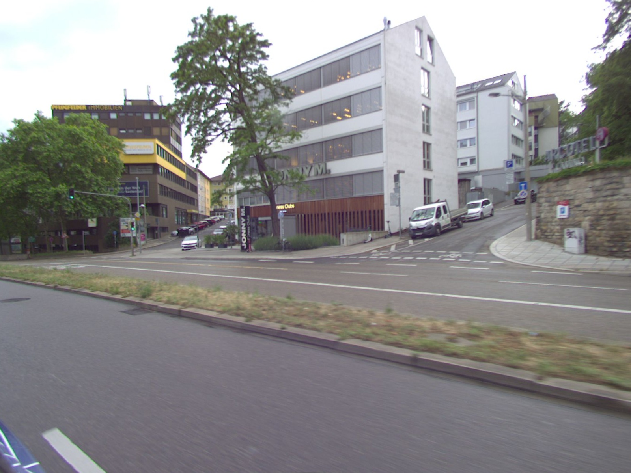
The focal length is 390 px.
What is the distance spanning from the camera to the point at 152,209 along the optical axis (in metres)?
69.1

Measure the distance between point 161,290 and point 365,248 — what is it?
17.4m

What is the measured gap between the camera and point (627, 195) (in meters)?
15.9

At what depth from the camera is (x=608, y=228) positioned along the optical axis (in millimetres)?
16308

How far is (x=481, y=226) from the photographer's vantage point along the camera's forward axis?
29.1 m

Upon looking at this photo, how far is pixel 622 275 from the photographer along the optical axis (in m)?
12.6

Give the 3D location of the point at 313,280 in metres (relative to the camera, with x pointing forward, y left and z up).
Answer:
(12.89, 0.06, -1.42)

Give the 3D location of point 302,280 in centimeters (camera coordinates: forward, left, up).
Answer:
(1295, 43, -142)

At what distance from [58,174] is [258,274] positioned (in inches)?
2066

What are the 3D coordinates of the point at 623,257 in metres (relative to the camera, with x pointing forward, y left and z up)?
(15.83, -12.28, -0.83)

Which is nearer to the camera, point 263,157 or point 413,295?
point 413,295

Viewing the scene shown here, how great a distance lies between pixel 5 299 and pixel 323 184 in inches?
1101

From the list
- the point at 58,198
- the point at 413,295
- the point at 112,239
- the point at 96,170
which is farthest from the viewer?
the point at 112,239

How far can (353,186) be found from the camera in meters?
33.9

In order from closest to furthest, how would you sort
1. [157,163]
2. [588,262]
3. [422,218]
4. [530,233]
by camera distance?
[588,262]
[530,233]
[422,218]
[157,163]

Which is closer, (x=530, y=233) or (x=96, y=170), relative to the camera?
(x=530, y=233)

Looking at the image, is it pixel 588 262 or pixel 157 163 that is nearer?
pixel 588 262

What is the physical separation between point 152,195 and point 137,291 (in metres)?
62.3

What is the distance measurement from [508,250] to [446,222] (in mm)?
9118

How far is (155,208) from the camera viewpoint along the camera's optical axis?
227 feet

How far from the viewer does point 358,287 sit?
10862 millimetres

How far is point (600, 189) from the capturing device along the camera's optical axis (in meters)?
16.7

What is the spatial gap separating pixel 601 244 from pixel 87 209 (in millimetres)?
53679
